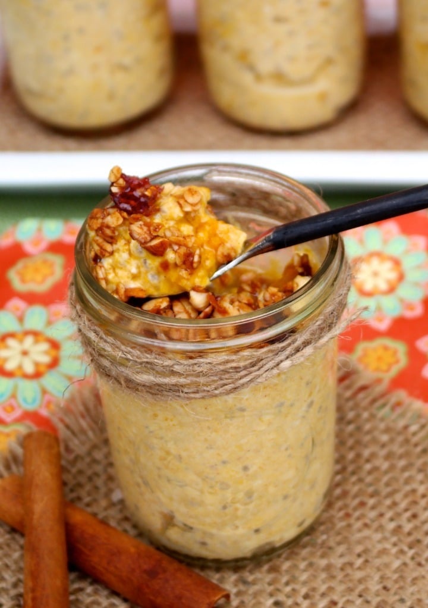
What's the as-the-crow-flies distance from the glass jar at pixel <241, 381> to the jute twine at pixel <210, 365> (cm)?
1.0 cm.
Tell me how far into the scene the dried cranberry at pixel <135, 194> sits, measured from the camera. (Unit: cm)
36.0 cm.
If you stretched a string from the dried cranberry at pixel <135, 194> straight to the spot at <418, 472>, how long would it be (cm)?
13.8 cm.
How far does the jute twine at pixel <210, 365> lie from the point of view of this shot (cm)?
34.1 cm.
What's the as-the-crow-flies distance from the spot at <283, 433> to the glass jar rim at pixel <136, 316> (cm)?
5.7 cm.
